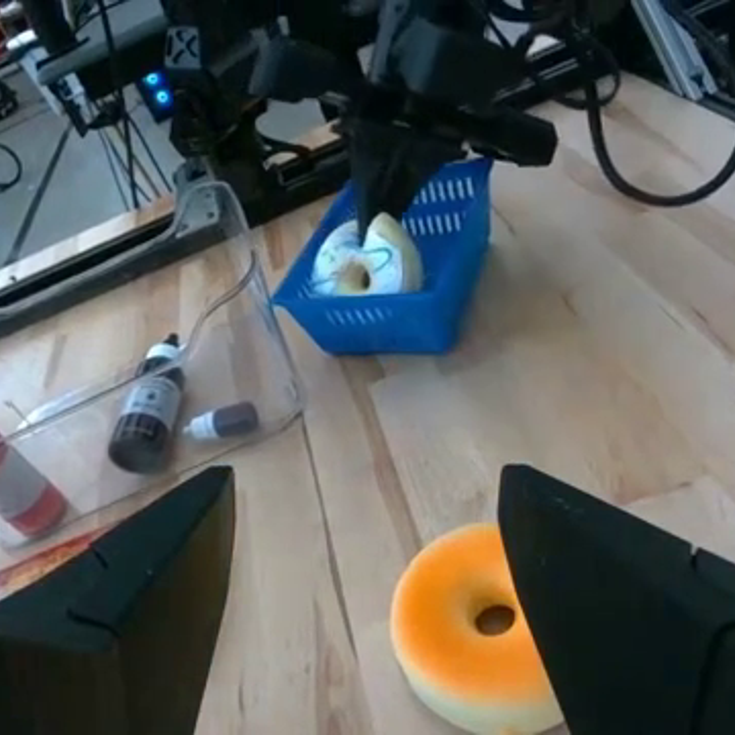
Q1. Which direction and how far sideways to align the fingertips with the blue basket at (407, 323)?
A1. 47 millimetres right.

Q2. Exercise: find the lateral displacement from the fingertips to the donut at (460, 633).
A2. 47 millimetres right.

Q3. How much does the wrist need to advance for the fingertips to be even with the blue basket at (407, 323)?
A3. 290 millimetres.

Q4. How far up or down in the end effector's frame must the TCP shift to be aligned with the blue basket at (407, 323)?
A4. 53 millimetres down.

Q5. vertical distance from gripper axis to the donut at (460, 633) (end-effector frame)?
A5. 124 millimetres down.

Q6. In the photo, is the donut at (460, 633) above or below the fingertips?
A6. Below.

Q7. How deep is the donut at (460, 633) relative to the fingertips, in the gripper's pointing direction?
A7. 107 millimetres.

